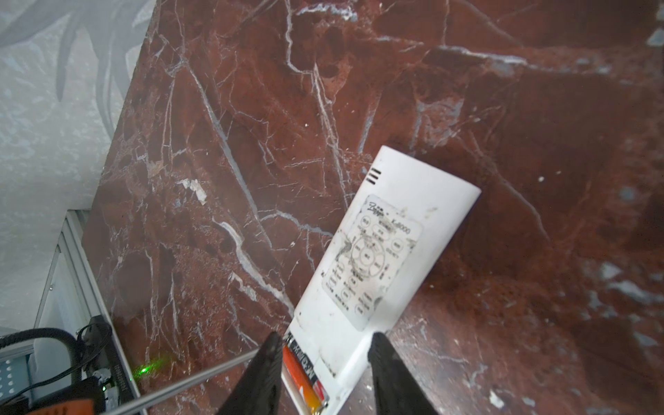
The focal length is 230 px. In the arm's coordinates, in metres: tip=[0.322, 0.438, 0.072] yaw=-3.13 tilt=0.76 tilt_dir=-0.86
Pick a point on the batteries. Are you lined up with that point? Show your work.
Batteries: pixel (301, 372)
Going straight down, the gripper lands at: (357, 313)
Gap right in the image: about -0.038 m
Gap up in the image: about -0.041 m
Image right, in the arm's axes = (cos(yaw), sin(yaw)) = (cos(-3.13), sin(-3.13)) = (-1.000, -0.012)
Image up, in the arm's axes = (-sin(yaw), cos(yaw)) = (0.012, -1.000)
Move = gap right * image right + gap up * image up = -0.038 * (-1.000, -0.012) + (-0.041) * (0.012, -1.000) = (0.038, 0.041) m
New position = tip + move = (0.322, 0.438) + (0.038, 0.041) = (0.360, 0.479) m
Length of the move = sqrt(0.038^2 + 0.041^2) = 0.056 m
Lined up (within 0.02 m)? 0.056 >= 0.02, so no
